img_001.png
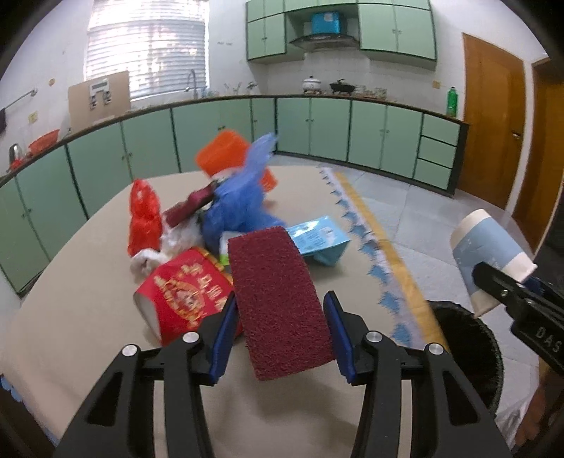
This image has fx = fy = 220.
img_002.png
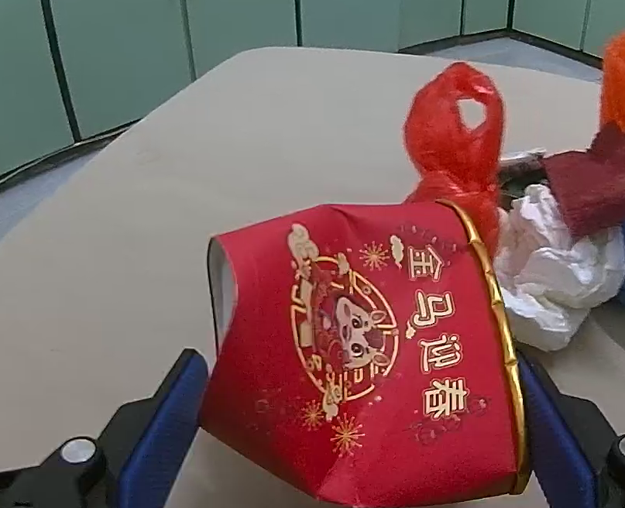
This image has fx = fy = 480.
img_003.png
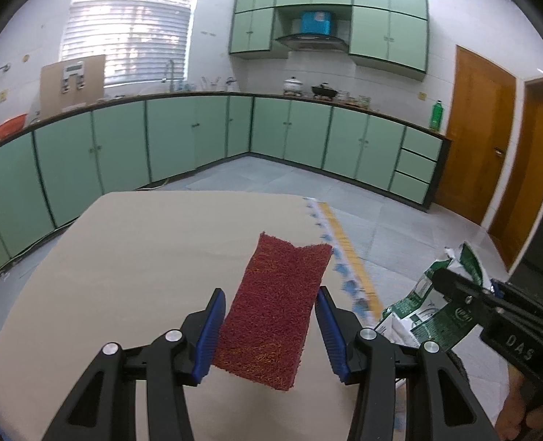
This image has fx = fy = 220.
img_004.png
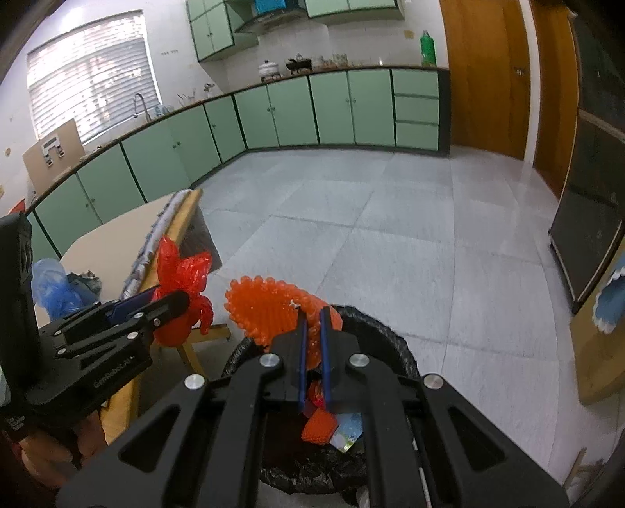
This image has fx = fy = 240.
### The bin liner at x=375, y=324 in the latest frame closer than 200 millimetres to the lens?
Nope.

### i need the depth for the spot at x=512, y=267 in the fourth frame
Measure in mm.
Somewhere near 752 millimetres.

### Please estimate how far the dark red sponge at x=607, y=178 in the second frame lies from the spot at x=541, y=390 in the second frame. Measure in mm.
About 105 millimetres apart.

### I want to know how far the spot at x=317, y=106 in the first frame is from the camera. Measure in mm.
The spot at x=317, y=106 in the first frame sits about 1944 millimetres away.

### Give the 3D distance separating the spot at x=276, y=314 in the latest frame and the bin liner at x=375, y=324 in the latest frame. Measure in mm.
Somewhere around 315 millimetres.

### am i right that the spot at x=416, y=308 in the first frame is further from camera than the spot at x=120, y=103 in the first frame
Nope.

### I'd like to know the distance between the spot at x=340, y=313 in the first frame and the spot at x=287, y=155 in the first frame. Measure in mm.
It comes to 2589 millimetres.

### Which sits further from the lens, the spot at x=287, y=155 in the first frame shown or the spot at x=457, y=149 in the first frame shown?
The spot at x=287, y=155 in the first frame shown, by depth.

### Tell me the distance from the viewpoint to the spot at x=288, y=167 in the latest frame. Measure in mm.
Its depth is about 1872 millimetres.

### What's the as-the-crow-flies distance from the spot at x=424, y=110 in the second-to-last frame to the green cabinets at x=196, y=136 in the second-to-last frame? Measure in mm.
About 2365 millimetres, straight-line.

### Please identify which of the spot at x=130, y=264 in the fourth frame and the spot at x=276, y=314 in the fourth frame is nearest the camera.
The spot at x=276, y=314 in the fourth frame is the nearer one.

